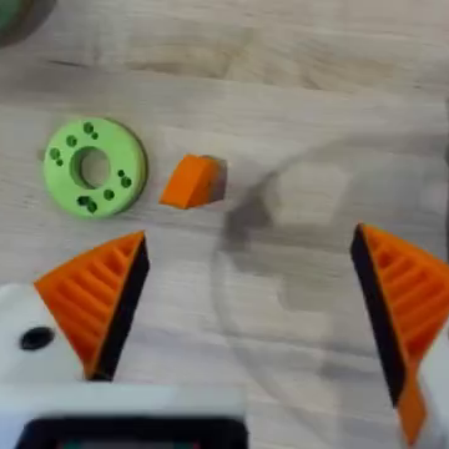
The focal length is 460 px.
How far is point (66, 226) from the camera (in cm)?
42.8
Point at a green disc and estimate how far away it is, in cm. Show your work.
Location: (90, 135)
Edges: (44, 168), (146, 168)
Span in pixels = 146 − 44 = 102 px
True span ≈ 9.2 cm
Distance from the camera = focal length × true span / span in pixels = 460 × 9.2 / 102 = 41.5 cm
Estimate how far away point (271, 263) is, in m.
0.408
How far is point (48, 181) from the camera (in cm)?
40.6
